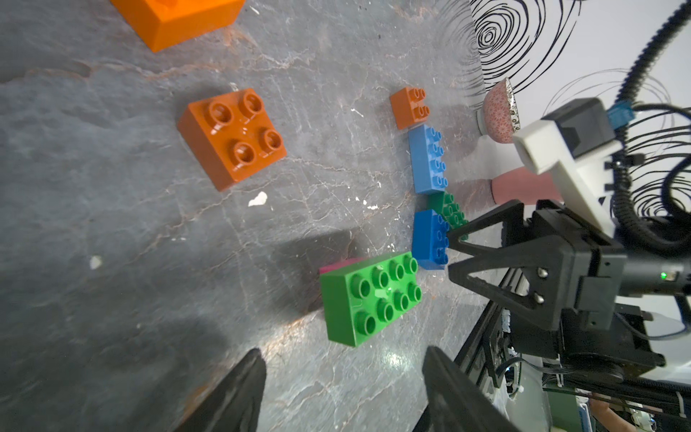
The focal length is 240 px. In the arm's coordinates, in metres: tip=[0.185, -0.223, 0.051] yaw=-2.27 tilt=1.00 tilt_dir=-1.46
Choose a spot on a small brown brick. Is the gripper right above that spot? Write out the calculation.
Small brown brick: pixel (409, 106)
Spot straight below the gripper: (280, 335)
Offset right in the image: about 0.121 m
Offset up in the image: about 0.173 m
Image right, in the arm's axes = (cos(yaw), sin(yaw)) = (cos(-2.27), sin(-2.27)) = (-0.644, -0.765)
Image up, in the arm's axes = (-sin(yaw), cos(yaw)) = (0.765, -0.644)
Move = offset right * image right + offset up * image up = 0.121 * (-0.644, -0.765) + 0.173 * (0.765, -0.644) = (0.054, -0.204) m
Goal = tip + move = (0.185, -0.223) + (0.054, -0.204) = (0.239, -0.427) m
Length of the move = sqrt(0.054^2 + (-0.204)^2) = 0.211 m
Lined up (within 0.02 m)? 0.211 >= 0.02, so no
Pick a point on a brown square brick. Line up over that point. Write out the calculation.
Brown square brick: pixel (232, 138)
Spot straight below the gripper: (280, 335)
Offset right in the image: about -0.038 m
Offset up in the image: about 0.083 m
Image right, in the arm's axes = (cos(yaw), sin(yaw)) = (cos(-2.27), sin(-2.27)) = (-0.644, -0.765)
Image up, in the arm's axes = (-sin(yaw), cos(yaw)) = (0.765, -0.644)
Move = offset right * image right + offset up * image up = -0.038 * (-0.644, -0.765) + 0.083 * (0.765, -0.644) = (0.088, -0.024) m
Goal = tip + move = (0.185, -0.223) + (0.088, -0.024) = (0.273, -0.247) m
Length of the move = sqrt(0.088^2 + (-0.024)^2) = 0.091 m
Lined up already (within 0.02 m)? 0.091 >= 0.02, so no
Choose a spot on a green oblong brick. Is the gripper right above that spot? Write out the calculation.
Green oblong brick: pixel (368, 297)
Spot straight below the gripper: (280, 335)
Offset right in the image: about 0.025 m
Offset up in the image: about 0.018 m
Image right, in the arm's axes = (cos(yaw), sin(yaw)) = (cos(-2.27), sin(-2.27)) = (-0.644, -0.765)
Image up, in the arm's axes = (-sin(yaw), cos(yaw)) = (0.765, -0.644)
Move = offset right * image right + offset up * image up = 0.025 * (-0.644, -0.765) + 0.018 * (0.765, -0.644) = (-0.002, -0.031) m
Goal = tip + move = (0.185, -0.223) + (-0.002, -0.031) = (0.183, -0.254) m
Length of the move = sqrt((-0.002)^2 + (-0.031)^2) = 0.031 m
Lined up (within 0.02 m)? 0.031 >= 0.02, so no
